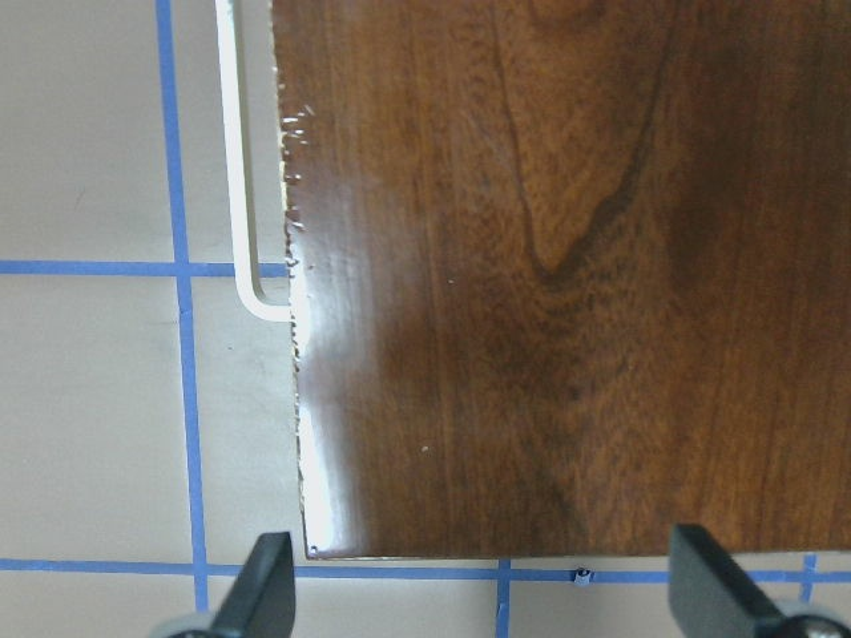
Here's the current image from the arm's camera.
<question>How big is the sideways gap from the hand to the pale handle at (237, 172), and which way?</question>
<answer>4.0 inches left</answer>
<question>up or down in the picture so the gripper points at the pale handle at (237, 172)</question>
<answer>Up</answer>
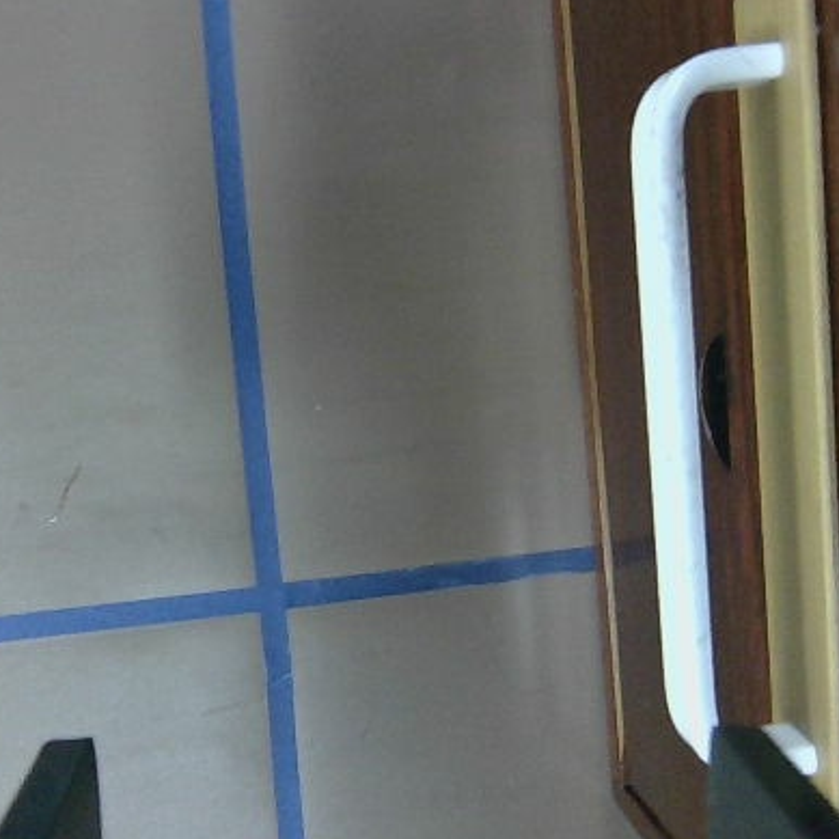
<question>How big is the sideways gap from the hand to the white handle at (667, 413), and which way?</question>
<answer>2.6 inches right</answer>
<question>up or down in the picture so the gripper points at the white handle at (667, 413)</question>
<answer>Up</answer>
